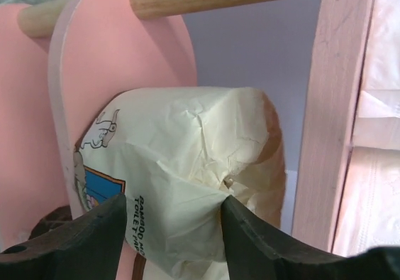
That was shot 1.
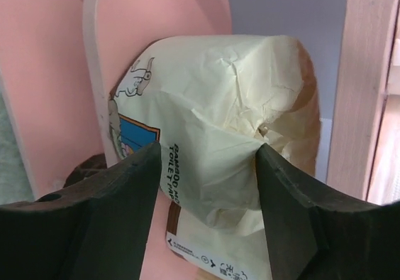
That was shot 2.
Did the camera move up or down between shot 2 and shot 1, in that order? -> up
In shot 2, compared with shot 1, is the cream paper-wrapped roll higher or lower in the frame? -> higher
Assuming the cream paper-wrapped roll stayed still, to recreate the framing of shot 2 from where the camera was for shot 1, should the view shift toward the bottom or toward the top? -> toward the bottom
